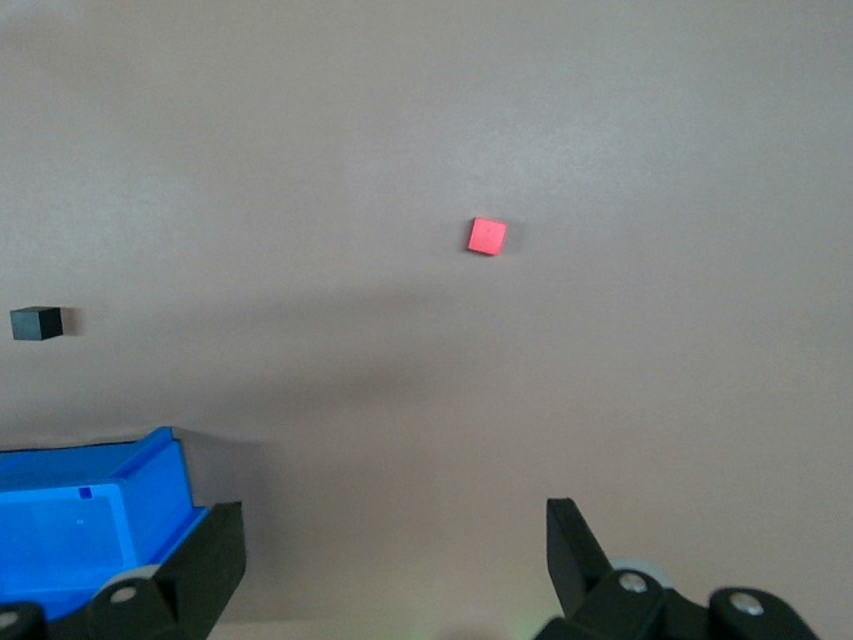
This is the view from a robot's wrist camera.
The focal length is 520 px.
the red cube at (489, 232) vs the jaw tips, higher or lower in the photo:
Higher.
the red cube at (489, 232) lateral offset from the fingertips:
Right 8.0 cm.
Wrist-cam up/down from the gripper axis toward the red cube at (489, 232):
Up.
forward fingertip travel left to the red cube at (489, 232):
41.0 cm.
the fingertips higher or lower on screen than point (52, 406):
Lower.
